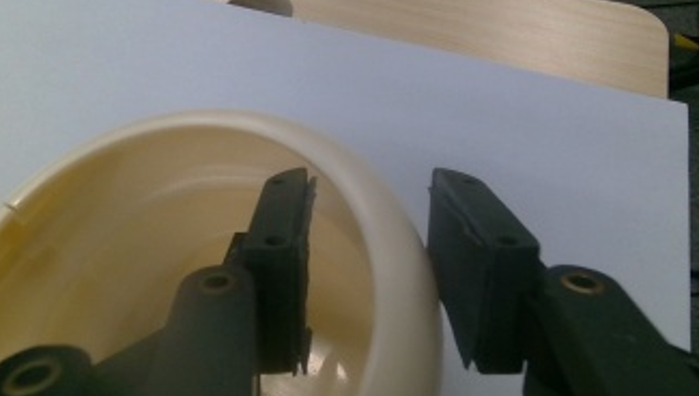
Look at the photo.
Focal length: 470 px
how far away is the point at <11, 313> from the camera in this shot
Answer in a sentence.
It's 8.4 centimeters away.
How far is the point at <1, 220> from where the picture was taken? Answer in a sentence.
The camera is 8.0 centimeters from the point at <1, 220>.
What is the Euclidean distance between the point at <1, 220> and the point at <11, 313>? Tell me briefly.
Roughly 1.8 centimeters.
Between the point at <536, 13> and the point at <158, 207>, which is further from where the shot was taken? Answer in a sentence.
I'd go with the point at <536, 13>.
